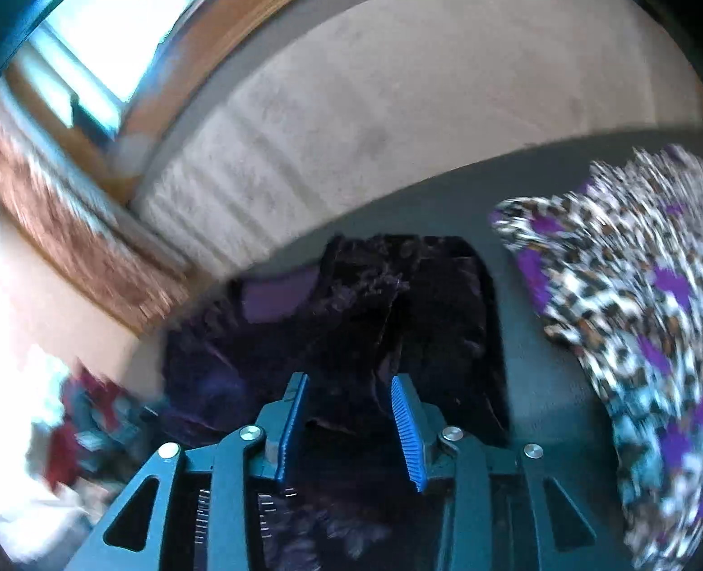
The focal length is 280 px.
Operator: I need to know which of point (137, 302) and point (555, 342) is farther from the camera.
Robot: Point (137, 302).
Operator: In terms of distance from the camera, does point (192, 156) exceed point (283, 456)? (Y/N)
Robot: Y.
Operator: What is the depth value of point (125, 240)? No need to be exact.
Robot: 0.50 m.
Operator: Camera distance of point (241, 112)? No need to be exact.
Robot: 0.40 m.
Operator: Please tell me the depth of point (193, 149) as seen from the camera. No need to be exact.
Robot: 0.46 m.
Operator: If you stretched a string from point (193, 149) straight to point (137, 302), how long would it be? No need to be exact.
Robot: 0.51 m.
